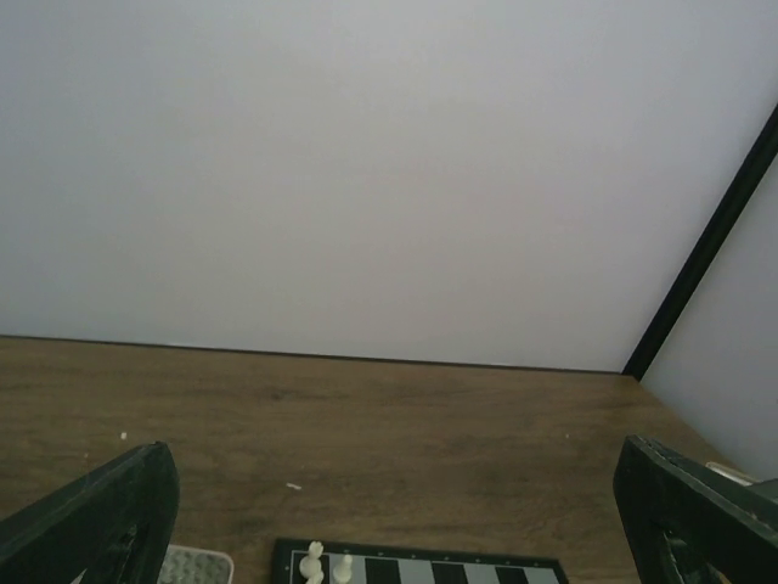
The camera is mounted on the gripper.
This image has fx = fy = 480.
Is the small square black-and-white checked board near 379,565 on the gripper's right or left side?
Hmm, left.
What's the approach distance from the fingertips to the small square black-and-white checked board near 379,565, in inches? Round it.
Close to 8 in.
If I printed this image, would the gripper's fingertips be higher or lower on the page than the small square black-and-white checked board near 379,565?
In the image, the gripper's fingertips appear higher than the small square black-and-white checked board near 379,565.
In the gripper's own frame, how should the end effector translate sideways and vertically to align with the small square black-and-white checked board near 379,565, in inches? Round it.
The gripper should go 1 in left and 13 in down.
